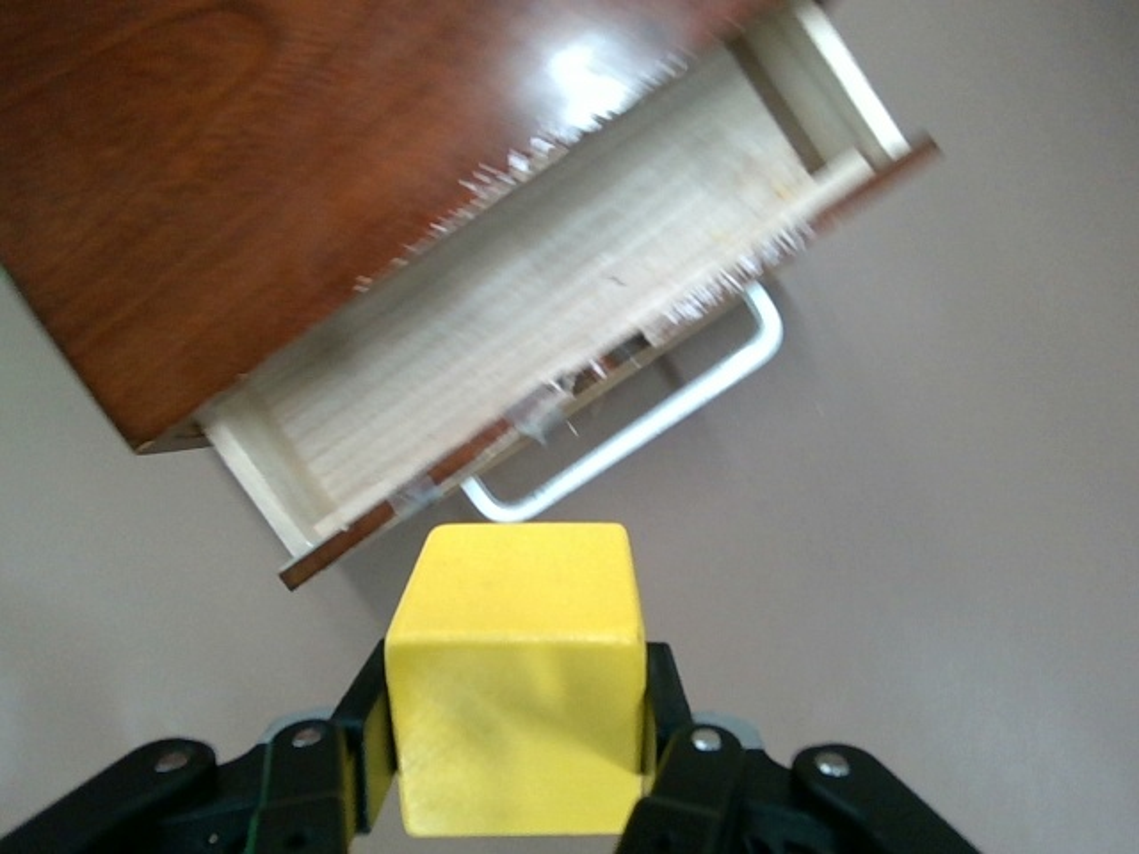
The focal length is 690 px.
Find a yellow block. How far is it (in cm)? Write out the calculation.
Position in the image: (516, 636)
Edge pixels: (389, 681), (645, 677)
Size in pixels = sqrt((645 - 389)^2 + (681 - 677)^2) = 256 px
Real size: about 4.9 cm
Depth = focal length * real size / size in pixels = 690 * 4.9 / 256 = 13.2 cm
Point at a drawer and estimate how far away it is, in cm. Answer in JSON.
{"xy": [598, 249], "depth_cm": 34.5}
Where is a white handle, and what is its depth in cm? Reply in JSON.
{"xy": [766, 342], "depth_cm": 32.4}
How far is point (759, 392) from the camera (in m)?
0.471
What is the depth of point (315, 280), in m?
0.259
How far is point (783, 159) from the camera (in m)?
0.342
